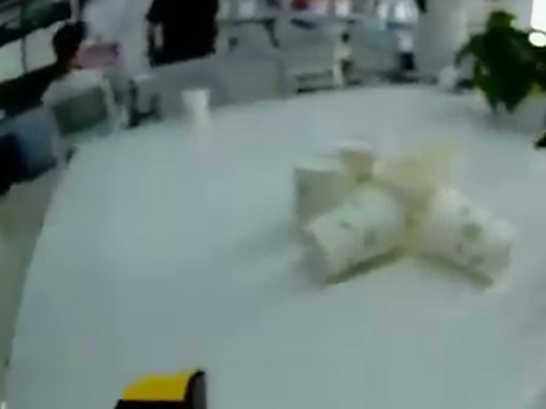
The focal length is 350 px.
Is the point at [157, 164] set back farther from the camera than the point at [391, 17]? True or false?
False.

Along the viewing direction, how far away is the point at [239, 132]?
817 mm.

Range to the point at [516, 333]?
225 mm.

What distance separates the point at [481, 359] from the camera?
213 mm.

Judging by depth only, is the point at [202, 92] nearer to the viewer than the point at [154, 242]? True or false?
False.

